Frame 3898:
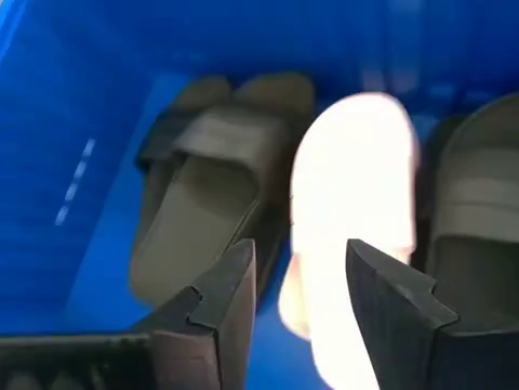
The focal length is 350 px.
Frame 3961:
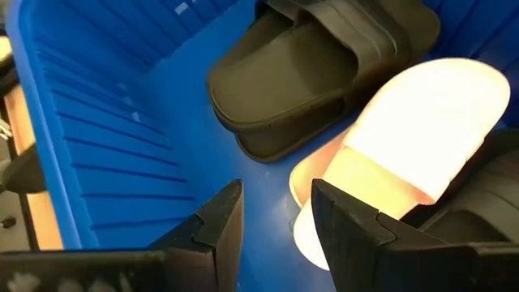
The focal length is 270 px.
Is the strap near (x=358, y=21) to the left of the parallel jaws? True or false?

false

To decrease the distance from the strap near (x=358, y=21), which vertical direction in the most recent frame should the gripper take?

up

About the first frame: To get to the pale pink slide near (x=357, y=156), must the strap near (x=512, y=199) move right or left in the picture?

left

